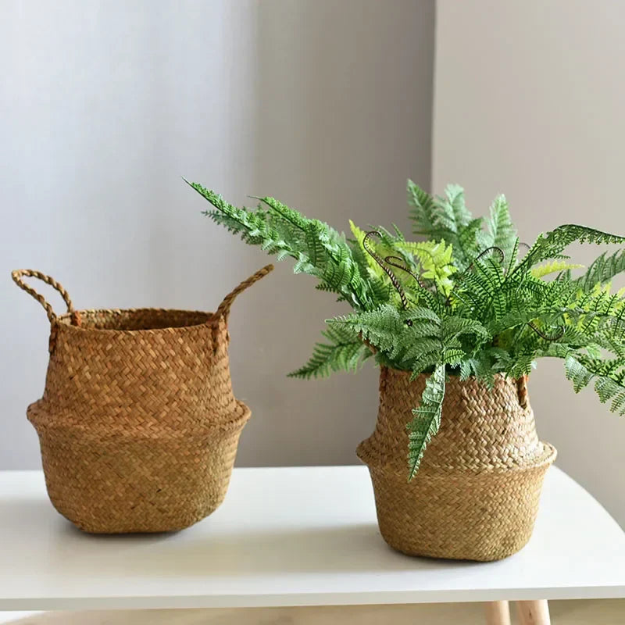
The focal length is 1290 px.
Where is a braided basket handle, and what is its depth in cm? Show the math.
Location: (41, 298)
Endpoints: (15, 269), (79, 319)
Apparent span = √((79 - 15)² + (319 - 269)²) = 81 px
Actual span ≈ 8.5 cm
Distance = focal length · actual span / apparent span = 1290 · 8.5 / 81 = 135.4 cm
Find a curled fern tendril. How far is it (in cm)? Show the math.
Location: (383, 266)
Endpoints: (366, 233), (407, 307)
Apparent span = √((407 - 366)² + (307 - 233)²) = 85 px
Actual span ≈ 8.5 cm
Distance = focal length · actual span / apparent span = 1290 · 8.5 / 85 = 129.0 cm
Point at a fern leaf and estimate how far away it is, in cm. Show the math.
Location: (425, 419)
Endpoints: (408, 478), (442, 364)
Apparent span = √((442 - 408)² + (478 - 364)²) = 119 px
Actual span ≈ 10.9 cm
Distance = focal length · actual span / apparent span = 1290 · 10.9 / 119 = 118.2 cm
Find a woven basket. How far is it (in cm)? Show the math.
Location: (137, 415)
Endpoints: (137, 309), (137, 530)
Apparent span = 530 - 309 = 221 px
Actual span ≈ 22.4 cm
Distance = focal length · actual span / apparent span = 1290 · 22.4 / 221 = 130.8 cm
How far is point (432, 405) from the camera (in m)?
1.18
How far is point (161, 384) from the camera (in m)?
1.31
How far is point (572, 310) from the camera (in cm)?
121.8
